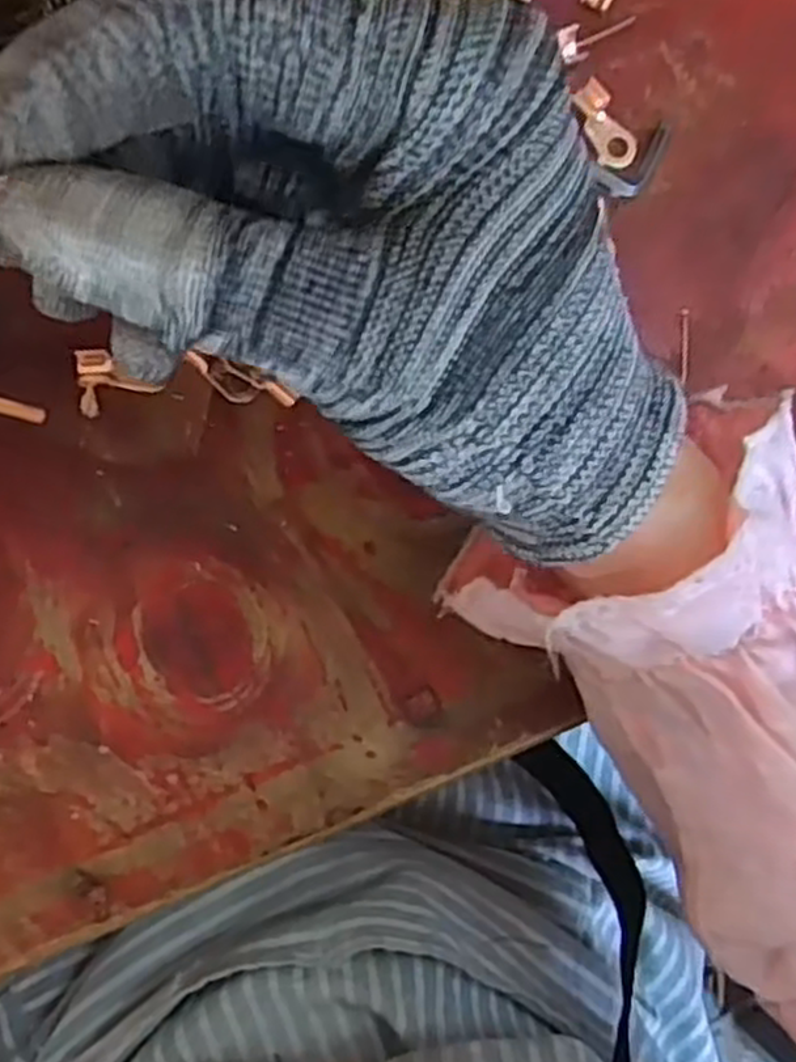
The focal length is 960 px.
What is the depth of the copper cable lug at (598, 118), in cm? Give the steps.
Edges: (577, 87), (627, 168)
Physical size ≈ 2.8 cm
Size in pixels = √((627 − 577)² + (168 − 87)²) = 95 px
Depth = focal length × physical size / size in pixels = 960 × 2.8 / 95 = 28.3 cm
